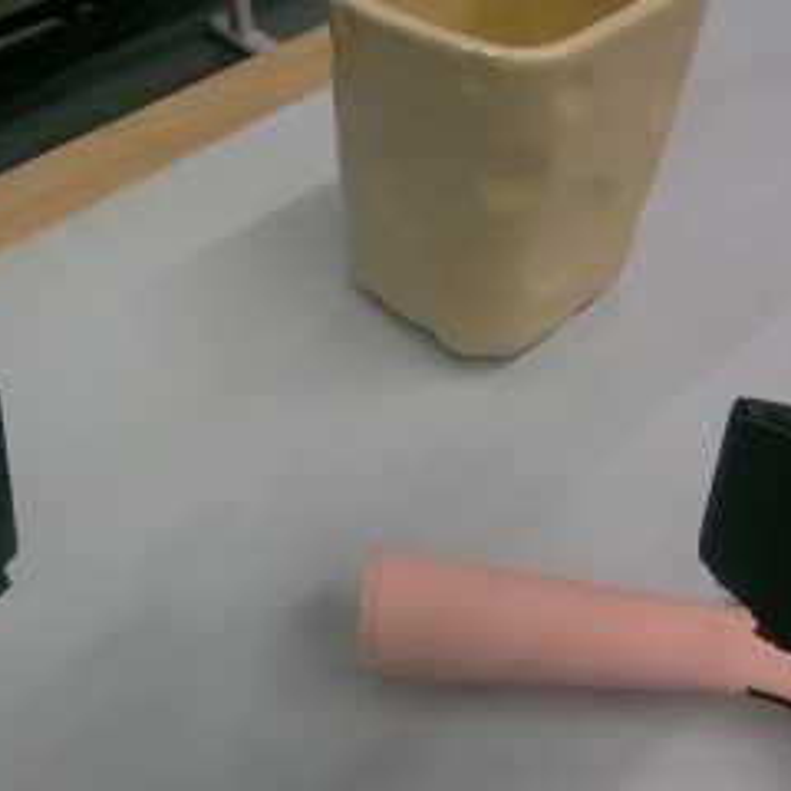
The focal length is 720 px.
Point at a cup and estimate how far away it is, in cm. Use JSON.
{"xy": [499, 163], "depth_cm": 18.5}
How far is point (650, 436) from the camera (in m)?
0.225
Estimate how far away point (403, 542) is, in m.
0.212
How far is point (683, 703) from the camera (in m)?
0.176
